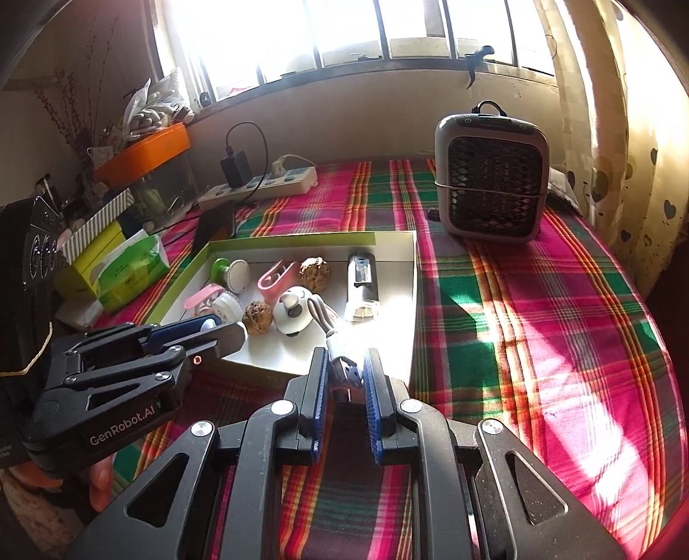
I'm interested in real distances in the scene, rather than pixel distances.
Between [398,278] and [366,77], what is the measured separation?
0.45 m

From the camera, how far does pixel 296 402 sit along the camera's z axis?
0.08m

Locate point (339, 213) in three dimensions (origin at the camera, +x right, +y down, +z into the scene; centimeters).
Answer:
(-0.5, -10.4, 35.5)

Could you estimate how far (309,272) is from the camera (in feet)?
0.76

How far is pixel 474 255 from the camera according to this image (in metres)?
0.24

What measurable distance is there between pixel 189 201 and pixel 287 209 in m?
0.38

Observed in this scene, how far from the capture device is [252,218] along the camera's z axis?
1.297 feet

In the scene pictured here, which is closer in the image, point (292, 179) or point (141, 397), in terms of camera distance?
point (141, 397)

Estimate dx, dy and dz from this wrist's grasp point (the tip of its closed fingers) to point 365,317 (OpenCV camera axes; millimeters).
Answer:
(17, -14, 80)

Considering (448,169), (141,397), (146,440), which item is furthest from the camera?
(448,169)

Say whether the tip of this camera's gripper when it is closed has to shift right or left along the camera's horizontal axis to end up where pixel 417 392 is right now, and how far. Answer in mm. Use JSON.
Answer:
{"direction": "right", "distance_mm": 48}

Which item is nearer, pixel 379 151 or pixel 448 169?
pixel 448 169

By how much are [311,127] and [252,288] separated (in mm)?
423

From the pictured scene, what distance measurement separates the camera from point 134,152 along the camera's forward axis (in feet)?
1.22

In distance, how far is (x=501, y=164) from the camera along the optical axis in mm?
192

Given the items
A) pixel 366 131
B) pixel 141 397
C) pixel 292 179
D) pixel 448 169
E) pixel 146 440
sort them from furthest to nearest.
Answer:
pixel 366 131 > pixel 292 179 > pixel 448 169 > pixel 146 440 > pixel 141 397

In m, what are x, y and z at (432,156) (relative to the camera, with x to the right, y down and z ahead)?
(0.187, -0.280, 0.485)

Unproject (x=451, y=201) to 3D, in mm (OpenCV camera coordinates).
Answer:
(109, -88, 242)

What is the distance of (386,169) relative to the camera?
459 millimetres

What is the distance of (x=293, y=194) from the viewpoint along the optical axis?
43.2 centimetres

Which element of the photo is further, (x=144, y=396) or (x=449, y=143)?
(x=449, y=143)

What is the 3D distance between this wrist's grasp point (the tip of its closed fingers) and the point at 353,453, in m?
0.07

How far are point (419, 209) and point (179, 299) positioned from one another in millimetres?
315

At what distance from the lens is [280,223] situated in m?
0.36

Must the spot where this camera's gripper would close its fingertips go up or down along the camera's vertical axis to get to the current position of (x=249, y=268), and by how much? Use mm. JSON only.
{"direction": "up", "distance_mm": 59}

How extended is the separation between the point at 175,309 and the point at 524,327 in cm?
33.3

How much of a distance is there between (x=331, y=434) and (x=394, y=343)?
8.1 cm
